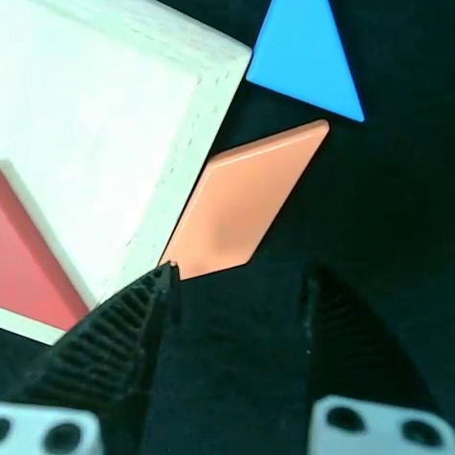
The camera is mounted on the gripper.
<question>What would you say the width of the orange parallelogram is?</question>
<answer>2.6 centimeters</answer>
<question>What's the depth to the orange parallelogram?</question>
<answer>13.2 centimeters</answer>
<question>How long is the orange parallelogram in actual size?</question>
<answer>5.6 centimeters</answer>
